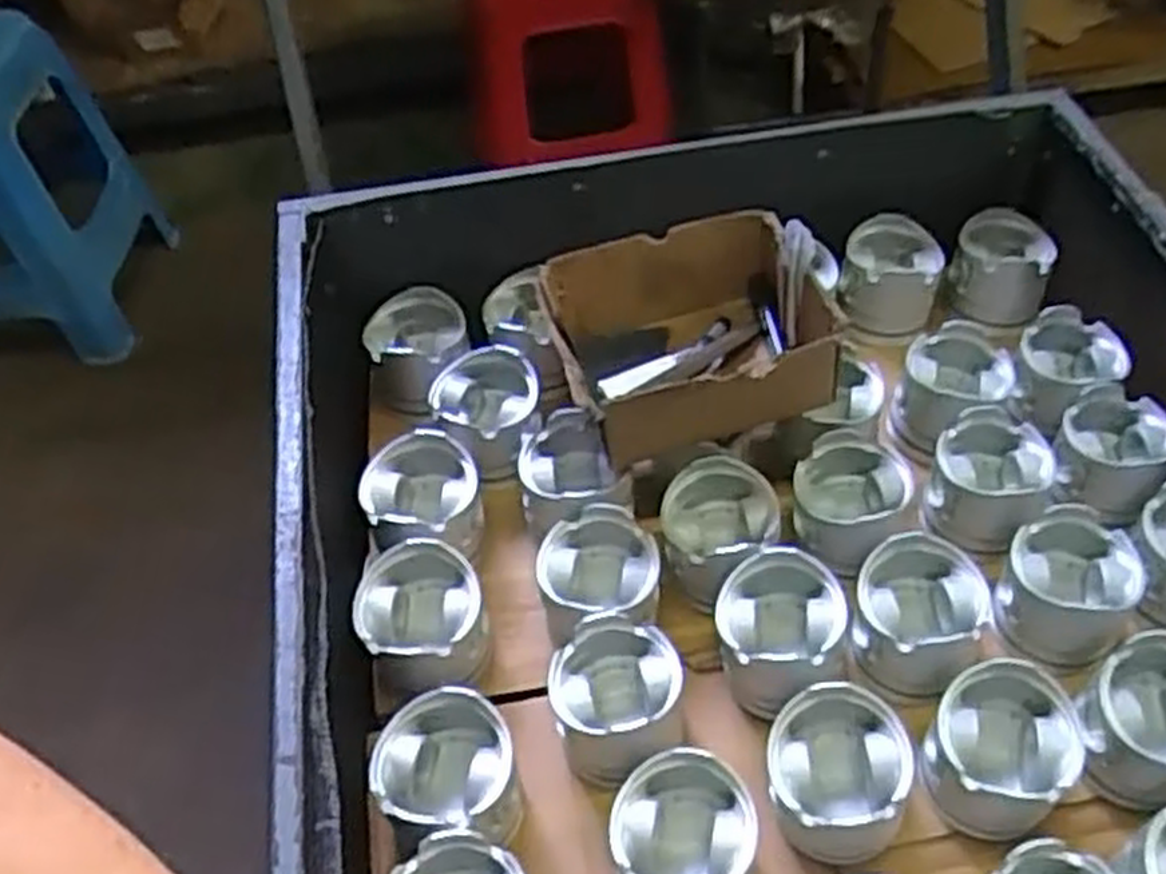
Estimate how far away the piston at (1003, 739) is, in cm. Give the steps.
Opposite edges: (1003, 657), (1003, 842)
Physical size ≈ 12.6 cm
Apparent size = 842 - 657 = 185 px
Focal length ≈ 1050 px
Distance = focal length · physical size / apparent size = 1050 · 12.6 / 185 = 71.5 cm
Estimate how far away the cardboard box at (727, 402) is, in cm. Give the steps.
Opposite edges: (570, 391), (838, 308)
Physical size ≈ 22.9 cm
Apparent size = √((838 - 570)² + (391 - 308)²) = 281 px
Distance = focal length · physical size / apparent size = 1050 · 22.9 / 281 = 85.6 cm
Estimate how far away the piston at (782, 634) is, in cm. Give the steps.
Opposite edges: (772, 546), (772, 720)
Physical size ≈ 12.8 cm
Apparent size = 720 - 546 = 174 px
Distance = focal length · physical size / apparent size = 1050 · 12.8 / 174 = 77.2 cm
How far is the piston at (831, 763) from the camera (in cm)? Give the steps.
Opposite edges: (841, 681), (841, 867)
Physical size ≈ 12.5 cm
Apparent size = 867 - 681 = 186 px
Distance = focal length · physical size / apparent size = 1050 · 12.5 / 186 = 70.6 cm
